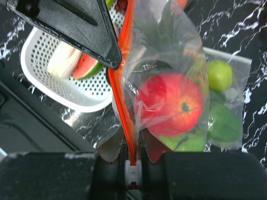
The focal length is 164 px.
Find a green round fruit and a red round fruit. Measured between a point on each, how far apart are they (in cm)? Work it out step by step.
Green round fruit: pixel (220, 75), depth: about 35.5 cm
Red round fruit: pixel (171, 101), depth: about 16.3 cm
Difference in the image plane: about 16.0 cm
Depth difference = 35.5 - 16.3 = 19.2 cm
Total distance = sqrt(difference in the image plane^2 + depth difference^2) = sqrt(16.0^2 + 19.2^2) = 25.0 cm
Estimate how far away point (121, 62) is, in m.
0.140
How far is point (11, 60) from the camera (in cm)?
45.2
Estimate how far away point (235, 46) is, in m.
0.427
